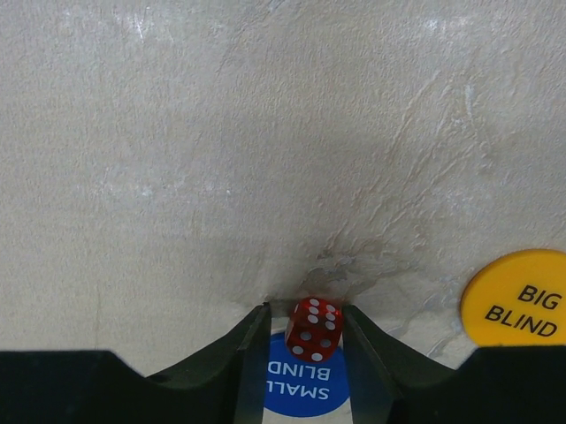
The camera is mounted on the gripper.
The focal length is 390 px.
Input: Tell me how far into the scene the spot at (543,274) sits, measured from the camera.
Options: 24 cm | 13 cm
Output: 13 cm
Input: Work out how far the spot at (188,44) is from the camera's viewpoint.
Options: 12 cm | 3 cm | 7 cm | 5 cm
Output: 12 cm
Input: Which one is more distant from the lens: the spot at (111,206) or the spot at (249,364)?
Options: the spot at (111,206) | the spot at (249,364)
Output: the spot at (111,206)
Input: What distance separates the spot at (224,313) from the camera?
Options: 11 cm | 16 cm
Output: 16 cm
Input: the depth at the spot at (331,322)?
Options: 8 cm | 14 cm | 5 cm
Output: 14 cm
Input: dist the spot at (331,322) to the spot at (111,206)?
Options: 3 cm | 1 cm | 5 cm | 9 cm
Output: 9 cm
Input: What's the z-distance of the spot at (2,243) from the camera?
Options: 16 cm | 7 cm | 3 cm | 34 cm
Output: 16 cm
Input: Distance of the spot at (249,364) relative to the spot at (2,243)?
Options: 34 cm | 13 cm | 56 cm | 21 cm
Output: 13 cm
